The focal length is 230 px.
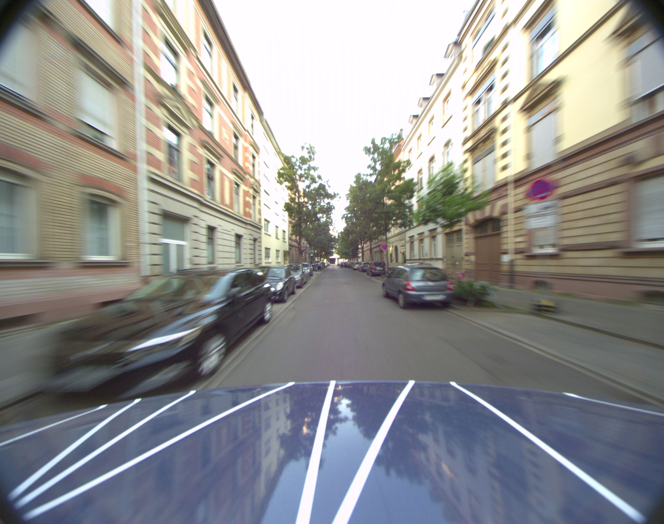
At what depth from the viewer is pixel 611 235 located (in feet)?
23.0

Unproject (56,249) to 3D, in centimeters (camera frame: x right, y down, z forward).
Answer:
(-659, -36, 556)

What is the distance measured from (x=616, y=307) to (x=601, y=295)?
57cm

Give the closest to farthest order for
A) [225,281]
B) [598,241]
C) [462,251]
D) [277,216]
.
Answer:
[225,281] → [598,241] → [462,251] → [277,216]

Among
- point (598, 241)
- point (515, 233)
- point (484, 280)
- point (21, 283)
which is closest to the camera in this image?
point (21, 283)

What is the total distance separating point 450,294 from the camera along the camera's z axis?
7.10m

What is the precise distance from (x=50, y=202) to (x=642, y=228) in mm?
15186

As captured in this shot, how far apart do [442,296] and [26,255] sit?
33.7 ft

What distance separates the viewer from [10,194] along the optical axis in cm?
521

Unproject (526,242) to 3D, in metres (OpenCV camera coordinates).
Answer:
(8.37, -0.96, 10.13)

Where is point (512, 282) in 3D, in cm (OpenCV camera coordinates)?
(824, 81, 1075)

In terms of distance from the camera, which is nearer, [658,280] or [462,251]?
[658,280]

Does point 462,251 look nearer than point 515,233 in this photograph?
No

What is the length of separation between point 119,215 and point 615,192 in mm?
14953

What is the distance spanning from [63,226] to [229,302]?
543 cm

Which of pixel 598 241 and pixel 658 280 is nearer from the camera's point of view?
pixel 658 280

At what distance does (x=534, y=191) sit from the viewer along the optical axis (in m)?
6.09

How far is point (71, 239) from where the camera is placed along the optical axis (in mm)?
5847

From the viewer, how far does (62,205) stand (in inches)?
224

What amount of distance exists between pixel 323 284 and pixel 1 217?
1413 centimetres

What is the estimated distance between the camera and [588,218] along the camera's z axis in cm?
765

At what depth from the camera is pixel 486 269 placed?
13.2 metres

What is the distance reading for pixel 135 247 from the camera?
7740mm
